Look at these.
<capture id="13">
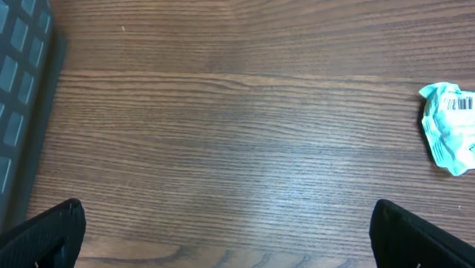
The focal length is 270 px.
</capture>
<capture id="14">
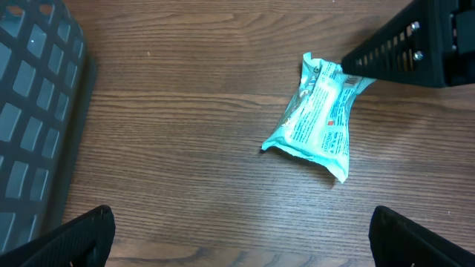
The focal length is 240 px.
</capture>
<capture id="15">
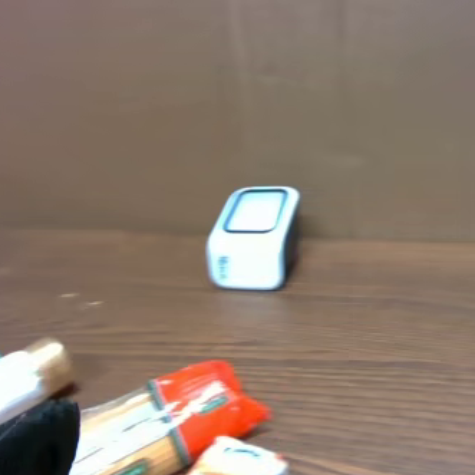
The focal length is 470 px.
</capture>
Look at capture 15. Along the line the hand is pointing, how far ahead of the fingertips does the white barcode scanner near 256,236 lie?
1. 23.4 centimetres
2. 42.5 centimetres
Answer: 2. 42.5 centimetres
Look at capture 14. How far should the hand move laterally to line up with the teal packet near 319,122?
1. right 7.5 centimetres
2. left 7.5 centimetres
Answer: 1. right 7.5 centimetres
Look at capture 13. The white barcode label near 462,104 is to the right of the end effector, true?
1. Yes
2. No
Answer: 1. Yes
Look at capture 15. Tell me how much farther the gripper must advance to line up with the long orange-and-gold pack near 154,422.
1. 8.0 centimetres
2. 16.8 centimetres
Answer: 2. 16.8 centimetres
